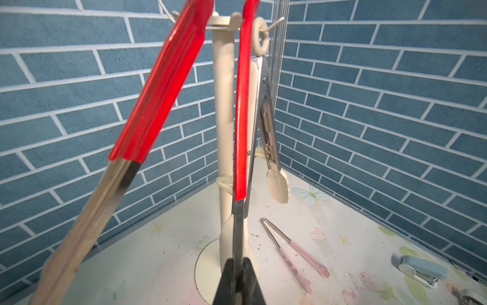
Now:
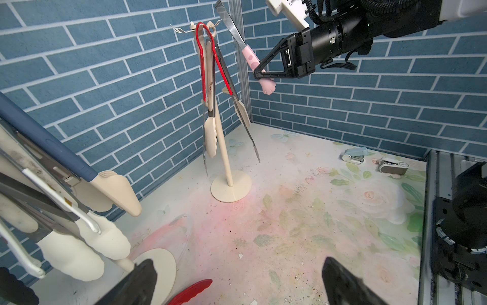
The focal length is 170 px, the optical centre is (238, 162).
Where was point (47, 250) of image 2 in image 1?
out of view
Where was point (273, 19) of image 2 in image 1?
[331, 42]
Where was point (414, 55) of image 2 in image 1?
out of view
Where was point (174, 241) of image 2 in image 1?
out of view
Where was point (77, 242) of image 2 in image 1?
out of view
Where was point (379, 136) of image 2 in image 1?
[449, 239]
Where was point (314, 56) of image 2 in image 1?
moved
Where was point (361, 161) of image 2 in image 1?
[431, 283]
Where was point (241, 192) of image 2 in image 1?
hidden
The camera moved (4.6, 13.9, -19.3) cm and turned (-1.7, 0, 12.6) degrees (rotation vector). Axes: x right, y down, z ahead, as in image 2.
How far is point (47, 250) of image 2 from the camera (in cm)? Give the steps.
In image 1: out of view, so can't triangulate
Estimated depth ≈ 20.2 cm
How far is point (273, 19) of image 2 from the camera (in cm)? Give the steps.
In image 1: (331, 42)
Lens distortion: small, but non-square pixels can throw off triangulation
Estimated depth ≈ 64.5 cm
